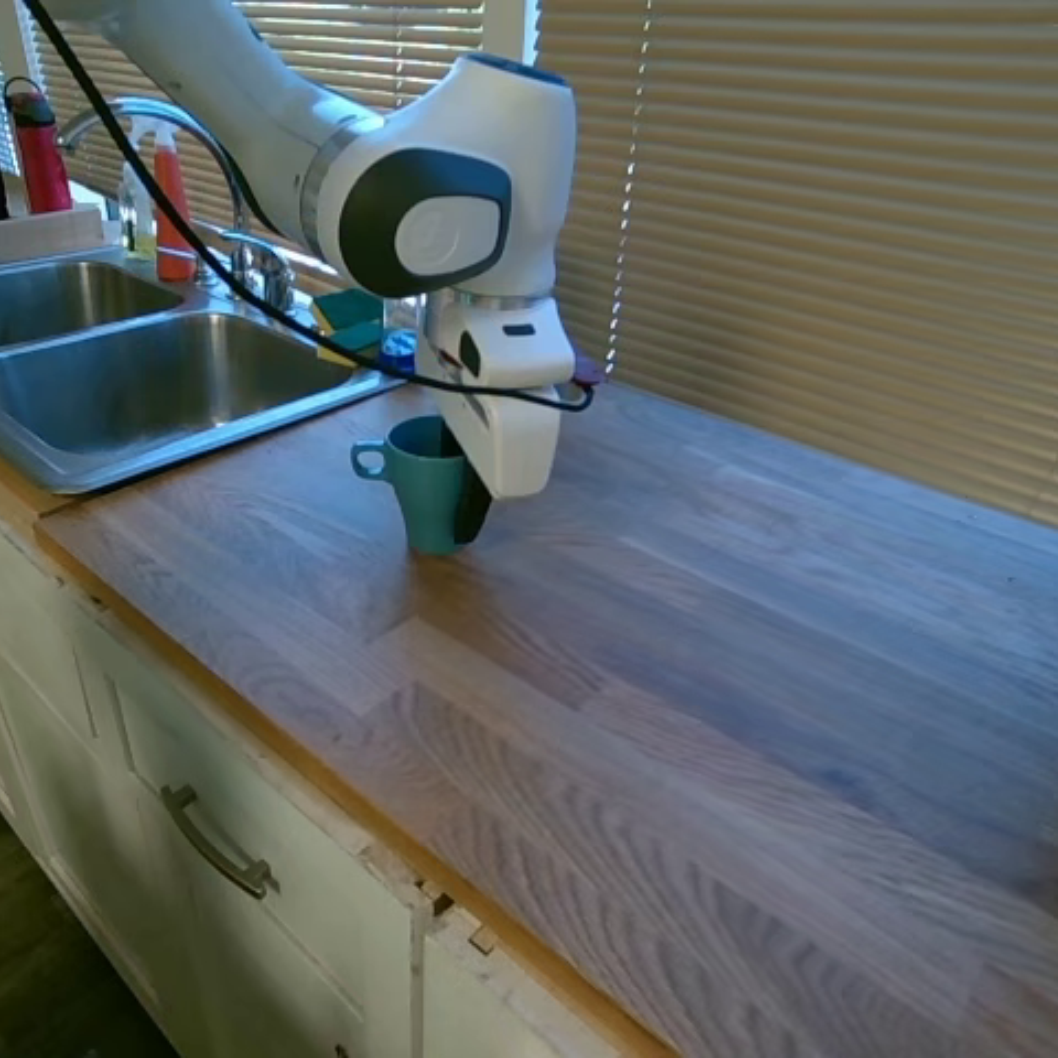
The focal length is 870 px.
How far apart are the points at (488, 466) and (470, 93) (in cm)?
22.3
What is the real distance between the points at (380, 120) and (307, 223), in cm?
6.9
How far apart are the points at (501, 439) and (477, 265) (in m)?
0.11
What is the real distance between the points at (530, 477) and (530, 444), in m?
0.02
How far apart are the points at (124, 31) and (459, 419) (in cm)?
31.1
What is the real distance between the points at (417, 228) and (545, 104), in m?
0.11
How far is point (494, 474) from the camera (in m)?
0.56
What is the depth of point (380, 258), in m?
0.48
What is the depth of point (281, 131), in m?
0.52
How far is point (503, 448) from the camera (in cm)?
55.3
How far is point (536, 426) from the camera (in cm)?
55.3
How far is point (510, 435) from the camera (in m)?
0.55
